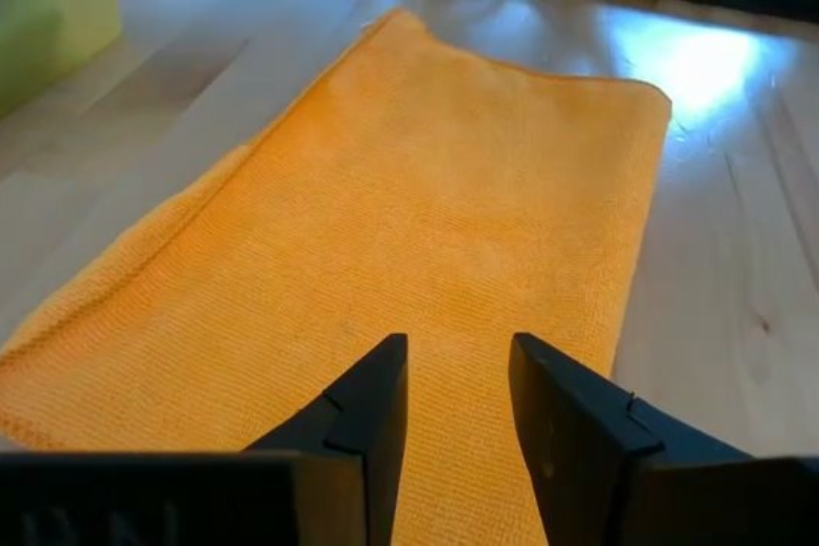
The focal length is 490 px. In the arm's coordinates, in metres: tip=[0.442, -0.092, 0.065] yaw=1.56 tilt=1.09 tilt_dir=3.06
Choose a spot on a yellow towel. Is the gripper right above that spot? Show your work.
Yellow towel: at (426, 211)
Spot straight below the gripper: (421, 468)
Error right in the picture ≈ 0.004 m
Error up in the picture ≈ 0.120 m
Picture right, in the arm's axes = (cos(yaw), sin(yaw)) = (cos(1.56), sin(1.56)) = (0.011, 1.000)
Picture up, in the arm's axes = (-sin(yaw), cos(yaw)) = (-1.000, 0.011)
Move = error right × picture right + error up × picture up = 0.004 × (0.011, 1.000) + 0.120 × (-1.000, 0.011) = (-0.120, 0.005) m
Goal = tip + move = (0.442, -0.092) + (-0.120, 0.005) = (0.322, -0.087) m
Distance to move = √((-0.120)² + 0.005²) = 0.120 m
Lined up (within 0.02 m)? 0.120 ≥ 0.02, so no
